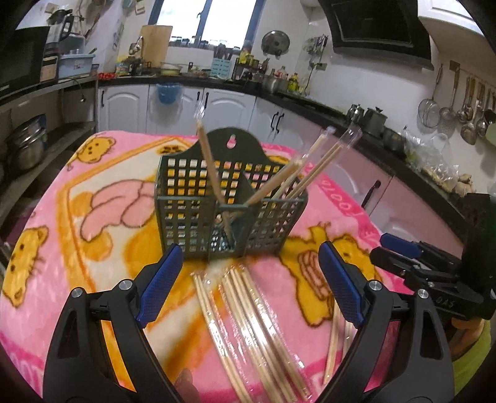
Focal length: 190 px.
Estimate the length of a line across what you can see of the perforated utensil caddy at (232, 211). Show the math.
True size ≈ 17.3 cm
Endpoints: (225, 128), (236, 257)
Size in pixels = √((236 - 225)² + (257 - 128)²) = 129 px
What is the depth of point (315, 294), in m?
0.238
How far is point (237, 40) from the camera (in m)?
1.488
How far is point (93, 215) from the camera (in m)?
0.247
